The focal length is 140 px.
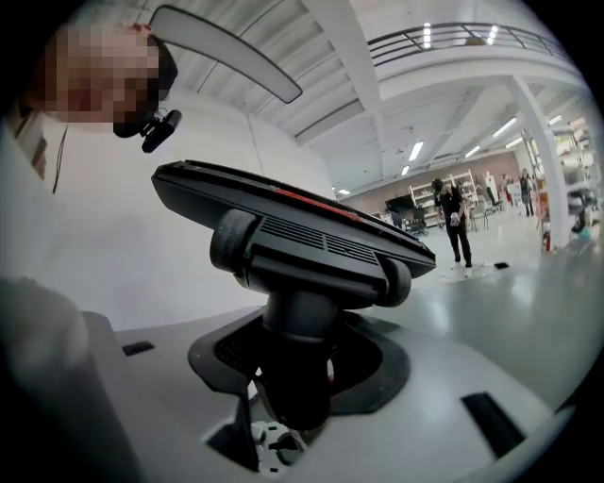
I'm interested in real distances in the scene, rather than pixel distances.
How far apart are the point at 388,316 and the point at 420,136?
4112 mm

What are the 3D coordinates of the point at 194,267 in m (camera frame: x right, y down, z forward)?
(-0.582, 0.149, 0.654)

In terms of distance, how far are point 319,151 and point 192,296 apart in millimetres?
3132

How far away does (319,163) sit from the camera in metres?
2.712

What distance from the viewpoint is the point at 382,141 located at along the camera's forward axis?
255.7 cm

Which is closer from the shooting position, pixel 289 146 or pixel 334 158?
pixel 289 146

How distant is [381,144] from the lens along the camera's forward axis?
267.9 centimetres

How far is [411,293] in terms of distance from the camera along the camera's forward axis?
58.44 inches

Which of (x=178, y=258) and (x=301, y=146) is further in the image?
(x=301, y=146)

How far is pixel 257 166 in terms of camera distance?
1227 mm

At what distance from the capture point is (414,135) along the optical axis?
243.3 centimetres

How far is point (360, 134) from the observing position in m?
2.311

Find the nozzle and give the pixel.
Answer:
(293, 237)

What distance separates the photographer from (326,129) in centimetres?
176.5

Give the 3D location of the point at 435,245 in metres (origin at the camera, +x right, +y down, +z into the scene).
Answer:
(3.723, 0.170, 3.159)

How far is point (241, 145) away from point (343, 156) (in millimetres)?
2848

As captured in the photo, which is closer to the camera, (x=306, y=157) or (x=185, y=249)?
(x=185, y=249)

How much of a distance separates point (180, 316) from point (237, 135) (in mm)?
1460
